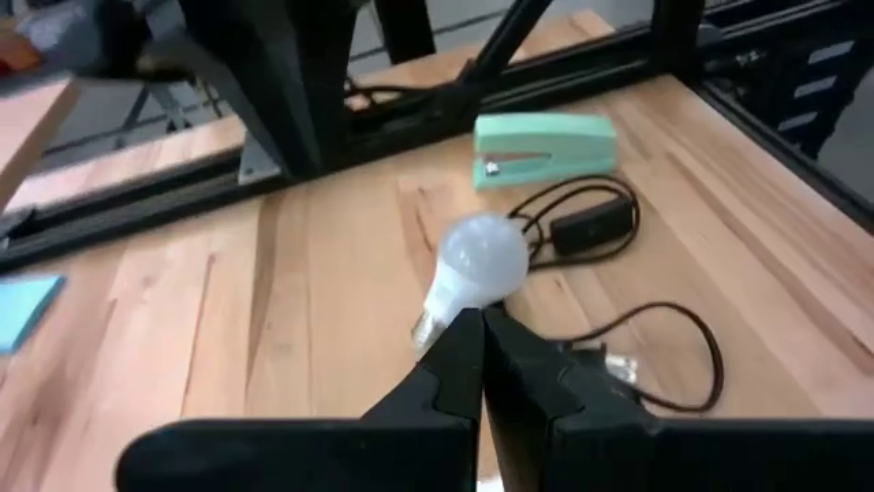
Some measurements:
1. With a tolerance of 20 mm, is the gripper pointed at the bulb near <470, 268>?
no
2. How much farther forward along the tool axis is the bulb near <470, 268> than the fingertips? No need to be exact. Tell me briefly.
About 146 mm.
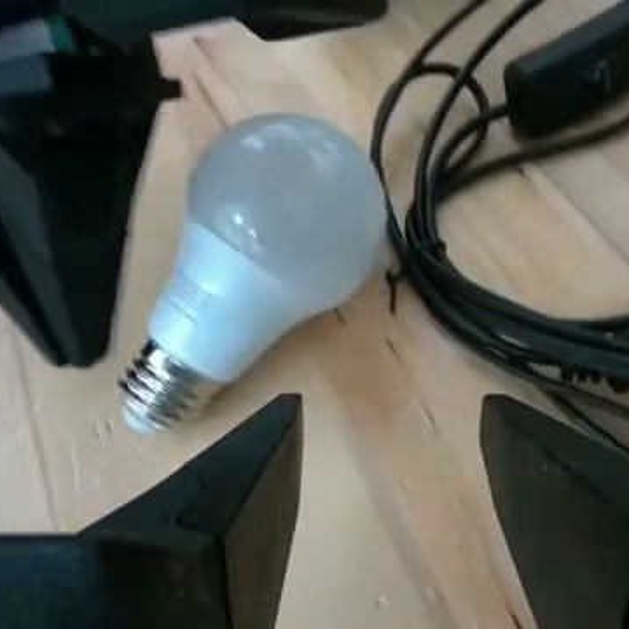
3. With a tolerance of 20 mm, is the gripper pointed at the bulb near <269, 229>?
no
4. How much farther forward along the tool axis is the bulb near <269, 229> than the fingertips? No need to be exact. Tell me briefly.
About 39 mm.
